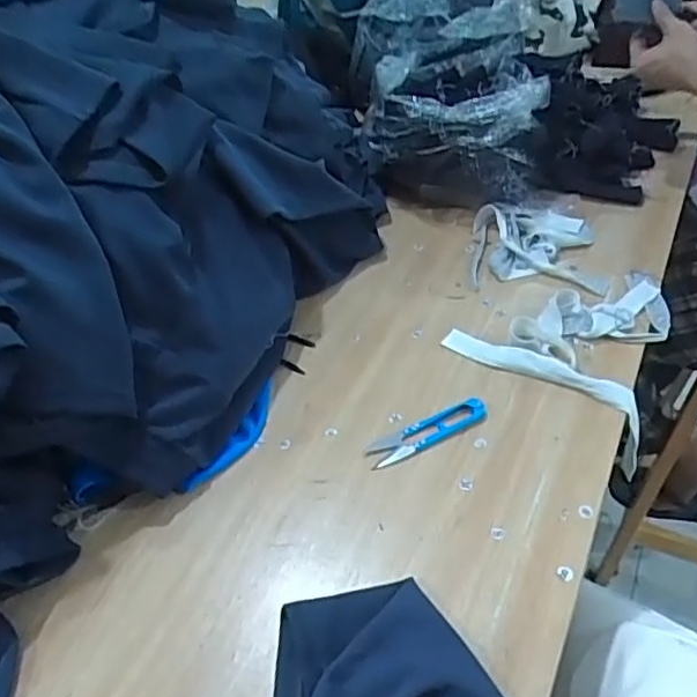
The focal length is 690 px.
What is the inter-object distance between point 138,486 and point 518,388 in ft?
1.20

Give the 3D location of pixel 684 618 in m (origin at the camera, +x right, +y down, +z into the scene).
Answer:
(0.636, 0.512, 1.287)

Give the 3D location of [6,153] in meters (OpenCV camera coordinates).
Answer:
(-0.288, -0.164, 0.588)

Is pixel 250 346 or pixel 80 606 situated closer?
pixel 80 606

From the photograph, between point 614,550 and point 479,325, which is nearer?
point 479,325

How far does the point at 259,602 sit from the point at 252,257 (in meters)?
0.34

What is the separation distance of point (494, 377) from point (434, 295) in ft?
0.49

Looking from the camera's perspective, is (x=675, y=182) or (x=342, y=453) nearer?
(x=342, y=453)

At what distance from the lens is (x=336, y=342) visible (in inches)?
29.82

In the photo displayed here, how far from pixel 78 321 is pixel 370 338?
1.024 feet

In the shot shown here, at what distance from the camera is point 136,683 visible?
0.51 metres

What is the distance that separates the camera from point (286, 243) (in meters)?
0.75

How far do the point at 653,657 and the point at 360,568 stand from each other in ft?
0.77

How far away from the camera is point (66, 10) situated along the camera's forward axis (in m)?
0.70

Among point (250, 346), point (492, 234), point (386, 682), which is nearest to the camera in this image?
point (386, 682)

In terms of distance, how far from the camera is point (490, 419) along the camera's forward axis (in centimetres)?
64.7

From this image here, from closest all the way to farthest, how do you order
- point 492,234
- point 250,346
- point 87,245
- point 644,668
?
1. point 644,668
2. point 87,245
3. point 250,346
4. point 492,234

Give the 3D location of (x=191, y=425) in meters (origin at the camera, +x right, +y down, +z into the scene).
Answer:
(-0.141, 0.069, 0.621)

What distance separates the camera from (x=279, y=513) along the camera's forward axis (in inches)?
23.81

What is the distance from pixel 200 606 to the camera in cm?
54.6

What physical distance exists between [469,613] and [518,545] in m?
0.07

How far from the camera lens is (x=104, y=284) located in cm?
58.6

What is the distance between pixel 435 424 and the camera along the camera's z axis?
646 mm
